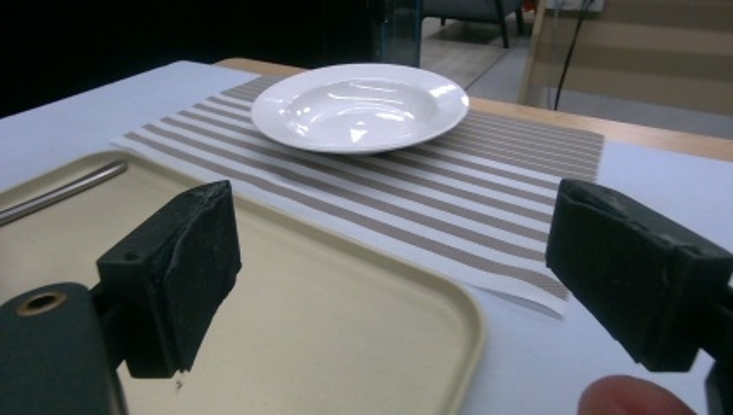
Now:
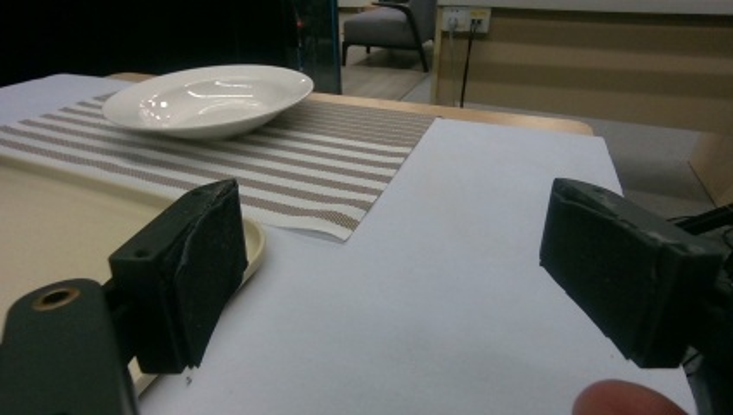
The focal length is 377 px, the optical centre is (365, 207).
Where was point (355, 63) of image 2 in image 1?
[429, 36]
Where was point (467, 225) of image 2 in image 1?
hidden
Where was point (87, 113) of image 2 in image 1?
[221, 111]
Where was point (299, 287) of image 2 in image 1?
[533, 383]
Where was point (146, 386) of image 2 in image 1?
out of view
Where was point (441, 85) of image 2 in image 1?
[536, 69]
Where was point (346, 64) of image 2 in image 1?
[421, 38]
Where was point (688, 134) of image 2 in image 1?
out of view
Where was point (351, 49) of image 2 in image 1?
[426, 21]
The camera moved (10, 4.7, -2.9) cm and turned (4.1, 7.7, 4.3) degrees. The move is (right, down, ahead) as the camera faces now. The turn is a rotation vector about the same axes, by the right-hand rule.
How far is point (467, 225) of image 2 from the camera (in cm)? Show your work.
Same point in image 1: hidden, so can't triangulate
Estimated depth ≈ 25.7 cm
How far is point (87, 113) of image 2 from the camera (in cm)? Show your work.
Same point in image 1: (221, 111)
Lens distortion: small
Corrected for the turn = (221, 111) rotated by (-4.1, -7.7, -4.3) degrees = (156, 148)
Shift in x = 156 - 87 = 69 px
Pixels from centre = 156 - 365 = -209 px
Depth = (focal length · move right - pixels from centre · move ahead) / shift = (377 · 10 - (-209) · (-2.9)) / 69 = (3770 - 606.1) / 69 = 3163.9 / 69 = 45.9 cm
